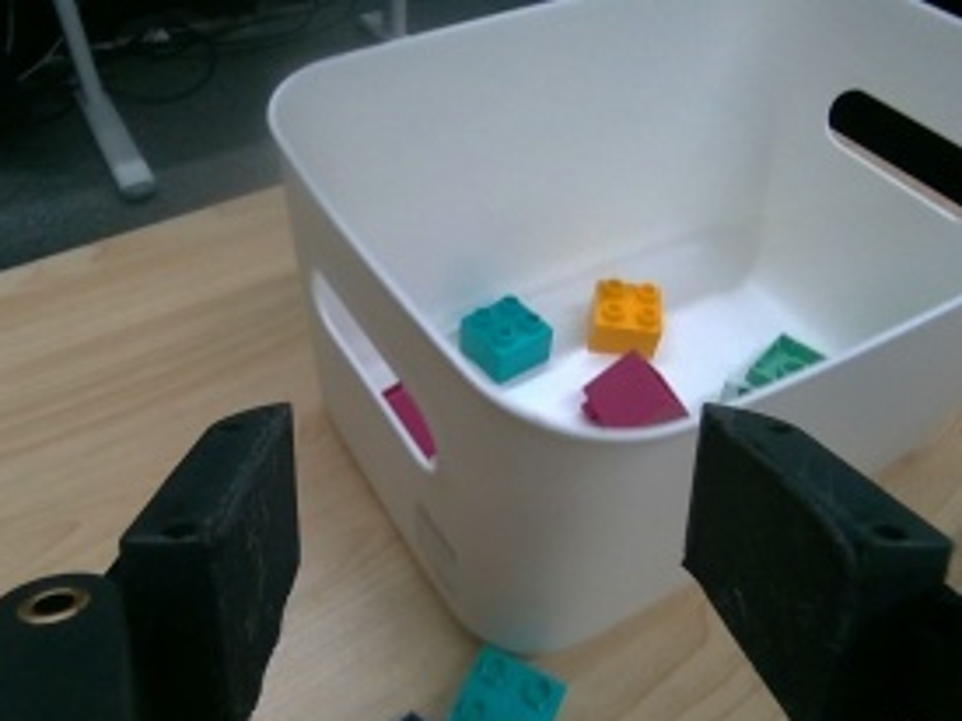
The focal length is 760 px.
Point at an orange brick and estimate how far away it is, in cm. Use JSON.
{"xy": [624, 316], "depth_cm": 35.9}
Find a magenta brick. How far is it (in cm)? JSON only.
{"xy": [631, 390], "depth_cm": 32.4}
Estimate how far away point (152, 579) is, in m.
0.071
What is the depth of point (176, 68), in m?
1.832
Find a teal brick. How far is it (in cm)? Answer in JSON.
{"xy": [508, 705], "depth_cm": 25.2}
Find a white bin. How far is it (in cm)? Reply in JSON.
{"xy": [554, 526], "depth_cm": 19.1}
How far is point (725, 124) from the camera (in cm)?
36.6
